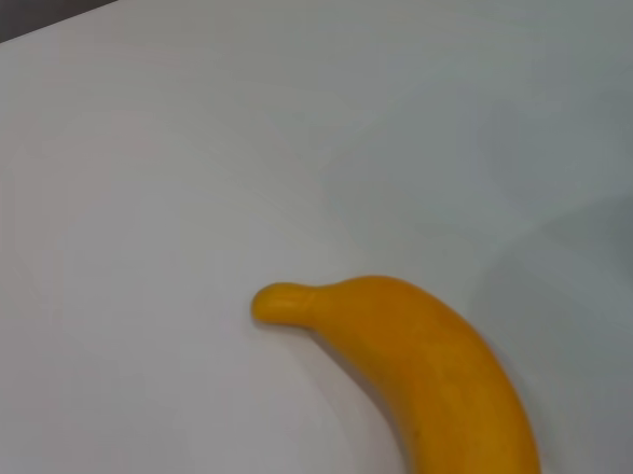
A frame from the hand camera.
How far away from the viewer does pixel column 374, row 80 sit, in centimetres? 33 centimetres.
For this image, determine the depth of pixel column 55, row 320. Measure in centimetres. Looks like 25 centimetres.
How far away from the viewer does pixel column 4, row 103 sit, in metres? About 0.32 metres.
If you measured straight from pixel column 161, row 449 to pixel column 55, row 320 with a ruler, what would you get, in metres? Close to 0.07 metres.
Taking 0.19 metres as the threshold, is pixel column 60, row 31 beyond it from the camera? Yes
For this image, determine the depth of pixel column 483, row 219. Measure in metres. Approximately 0.28 metres.
